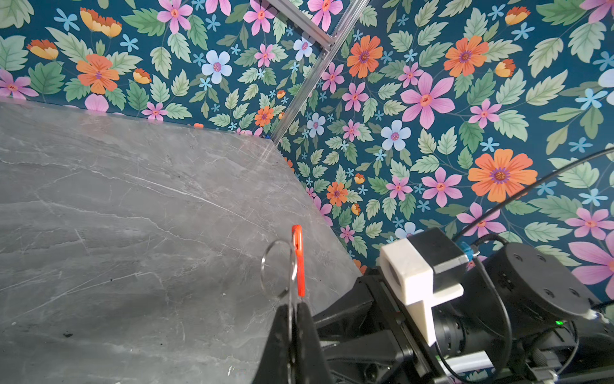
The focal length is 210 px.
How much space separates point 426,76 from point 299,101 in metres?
0.442

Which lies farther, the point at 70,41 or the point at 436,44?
the point at 436,44

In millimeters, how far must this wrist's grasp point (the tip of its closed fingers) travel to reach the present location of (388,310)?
135

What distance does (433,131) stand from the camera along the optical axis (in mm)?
602

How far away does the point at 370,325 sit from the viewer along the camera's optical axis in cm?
20.1

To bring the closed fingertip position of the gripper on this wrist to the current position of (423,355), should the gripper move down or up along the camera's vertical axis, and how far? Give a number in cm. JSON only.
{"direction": "down", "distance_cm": 6.7}

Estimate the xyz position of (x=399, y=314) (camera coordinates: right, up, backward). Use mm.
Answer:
(92, -98, -187)

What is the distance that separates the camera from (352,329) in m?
0.208

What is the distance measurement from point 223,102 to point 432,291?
73.1 cm

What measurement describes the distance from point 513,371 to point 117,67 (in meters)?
0.798

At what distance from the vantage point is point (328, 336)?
0.208 meters

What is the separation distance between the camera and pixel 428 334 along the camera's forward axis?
0.558 ft

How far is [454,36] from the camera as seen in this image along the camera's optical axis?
554mm

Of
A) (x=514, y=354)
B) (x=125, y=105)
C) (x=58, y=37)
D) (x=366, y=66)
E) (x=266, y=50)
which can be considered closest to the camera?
(x=514, y=354)

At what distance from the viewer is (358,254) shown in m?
0.779

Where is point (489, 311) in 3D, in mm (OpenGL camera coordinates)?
(162, -91, -179)

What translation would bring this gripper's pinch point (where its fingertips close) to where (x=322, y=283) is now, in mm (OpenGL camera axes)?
(74, -173, -480)

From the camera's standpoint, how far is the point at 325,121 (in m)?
0.821

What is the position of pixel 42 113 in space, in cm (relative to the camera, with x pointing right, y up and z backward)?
(-50.1, 15.1, -42.6)

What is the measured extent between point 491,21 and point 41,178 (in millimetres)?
970

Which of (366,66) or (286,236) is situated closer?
(286,236)

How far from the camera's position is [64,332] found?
270 mm

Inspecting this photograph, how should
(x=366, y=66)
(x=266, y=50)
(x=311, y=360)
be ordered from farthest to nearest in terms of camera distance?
1. (x=366, y=66)
2. (x=266, y=50)
3. (x=311, y=360)

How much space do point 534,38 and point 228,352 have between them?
85.4 cm

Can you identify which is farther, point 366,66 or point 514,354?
point 366,66

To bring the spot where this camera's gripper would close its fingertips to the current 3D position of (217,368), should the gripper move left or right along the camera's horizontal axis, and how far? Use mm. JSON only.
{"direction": "left", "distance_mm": 119}

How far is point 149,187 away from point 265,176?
13.66 inches
